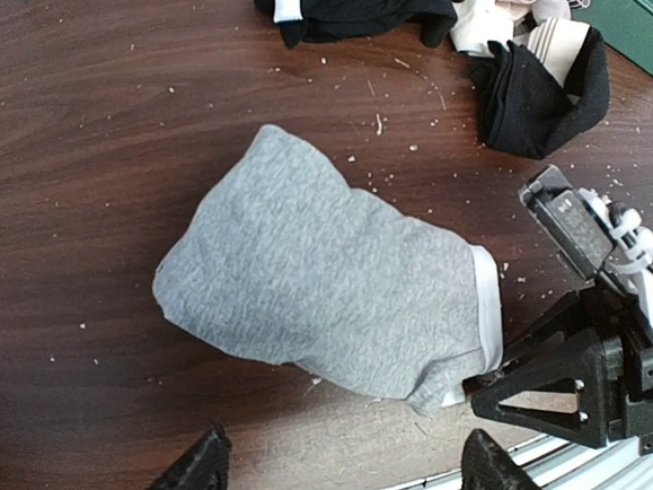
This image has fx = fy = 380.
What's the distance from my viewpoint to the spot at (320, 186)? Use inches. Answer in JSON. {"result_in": 6.9}
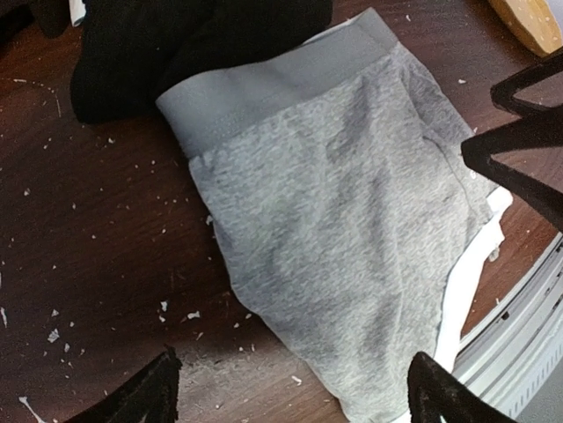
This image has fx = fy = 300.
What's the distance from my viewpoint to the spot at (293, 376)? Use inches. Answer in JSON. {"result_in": 6.0}
